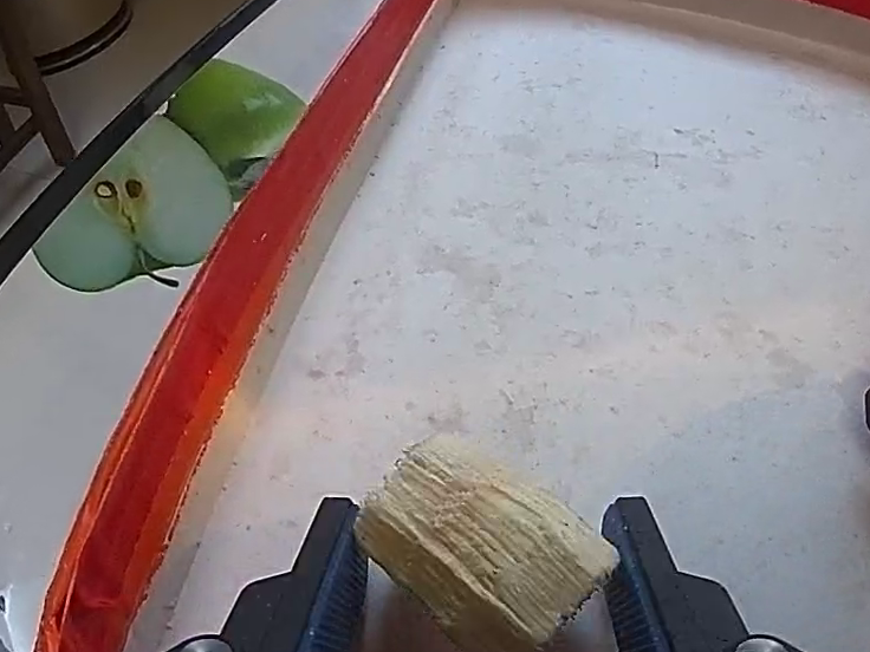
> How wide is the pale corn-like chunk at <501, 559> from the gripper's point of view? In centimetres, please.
2.4 cm
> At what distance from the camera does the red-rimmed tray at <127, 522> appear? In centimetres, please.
10.9 cm
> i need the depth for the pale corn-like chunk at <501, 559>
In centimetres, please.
10.1 cm
